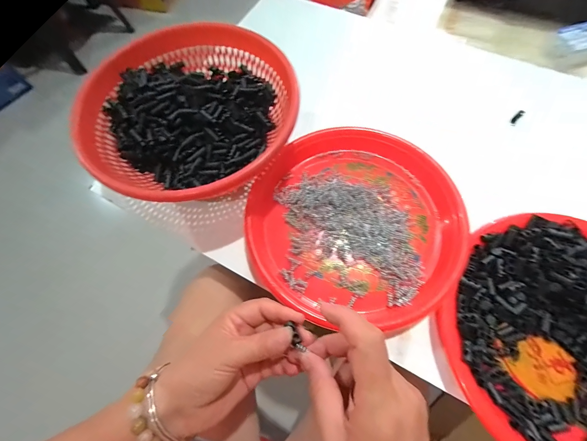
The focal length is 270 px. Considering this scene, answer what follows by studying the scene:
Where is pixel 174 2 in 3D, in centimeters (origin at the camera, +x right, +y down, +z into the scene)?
(-54.9, -100.4, 122.9)

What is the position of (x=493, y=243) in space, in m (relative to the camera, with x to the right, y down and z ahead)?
(0.223, 0.025, 0.296)

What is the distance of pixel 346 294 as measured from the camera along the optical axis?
30.3 cm

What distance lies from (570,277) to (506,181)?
1.166ft

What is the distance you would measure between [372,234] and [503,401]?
198 millimetres

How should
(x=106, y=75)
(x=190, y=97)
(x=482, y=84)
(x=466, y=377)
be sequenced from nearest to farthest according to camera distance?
(x=466, y=377), (x=106, y=75), (x=190, y=97), (x=482, y=84)

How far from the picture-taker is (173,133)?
1.124ft

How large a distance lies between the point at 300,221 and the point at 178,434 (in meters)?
0.231

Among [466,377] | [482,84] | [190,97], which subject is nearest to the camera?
[466,377]

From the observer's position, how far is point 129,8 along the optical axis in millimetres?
1188

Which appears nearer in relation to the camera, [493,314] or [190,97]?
[493,314]

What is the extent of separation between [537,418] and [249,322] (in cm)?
27.8

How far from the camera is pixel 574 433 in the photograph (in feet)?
0.823

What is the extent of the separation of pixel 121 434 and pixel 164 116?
0.321m

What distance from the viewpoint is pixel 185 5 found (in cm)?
126.9

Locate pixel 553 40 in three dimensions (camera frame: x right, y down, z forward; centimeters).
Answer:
(42.9, -29.7, 43.9)

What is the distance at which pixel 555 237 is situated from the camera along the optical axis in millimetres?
288

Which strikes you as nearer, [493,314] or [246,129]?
[493,314]

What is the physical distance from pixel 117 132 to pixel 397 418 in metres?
0.409

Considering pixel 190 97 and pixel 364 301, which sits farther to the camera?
pixel 190 97

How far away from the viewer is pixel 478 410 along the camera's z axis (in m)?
0.243

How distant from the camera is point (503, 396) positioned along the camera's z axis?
0.849 feet

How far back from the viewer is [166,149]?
33.6cm
